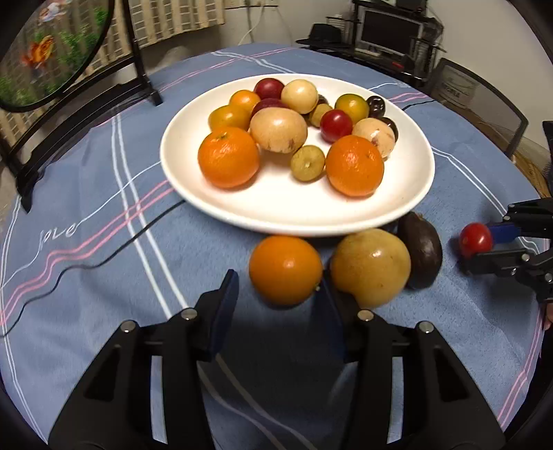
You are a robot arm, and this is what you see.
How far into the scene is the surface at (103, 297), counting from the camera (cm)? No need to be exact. I'd estimate 11 cm.
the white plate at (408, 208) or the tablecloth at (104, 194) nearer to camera The white plate.
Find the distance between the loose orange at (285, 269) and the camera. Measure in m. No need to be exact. About 0.10 m from the camera.
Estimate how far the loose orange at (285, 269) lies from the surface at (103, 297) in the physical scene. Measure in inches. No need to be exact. Estimated: 5 in.
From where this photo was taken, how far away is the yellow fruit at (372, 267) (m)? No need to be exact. I'd estimate 0.09 m.
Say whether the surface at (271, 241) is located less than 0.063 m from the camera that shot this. No.
